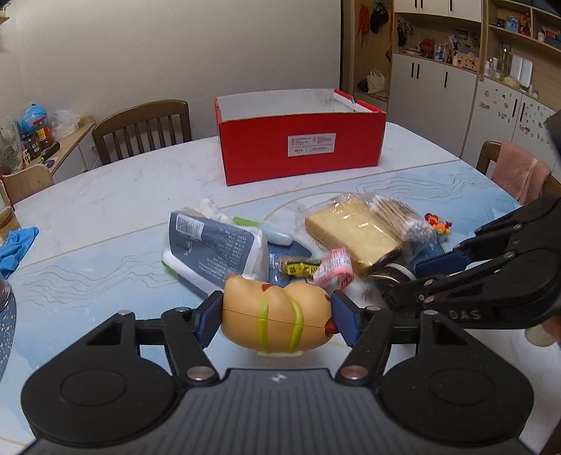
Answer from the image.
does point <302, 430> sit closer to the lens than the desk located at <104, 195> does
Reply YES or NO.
YES
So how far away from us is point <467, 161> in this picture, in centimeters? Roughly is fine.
175
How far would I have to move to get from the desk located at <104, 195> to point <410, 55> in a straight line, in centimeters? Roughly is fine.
272
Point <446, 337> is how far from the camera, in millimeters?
75
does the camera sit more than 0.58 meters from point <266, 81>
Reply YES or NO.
YES
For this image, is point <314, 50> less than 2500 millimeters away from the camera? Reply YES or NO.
YES
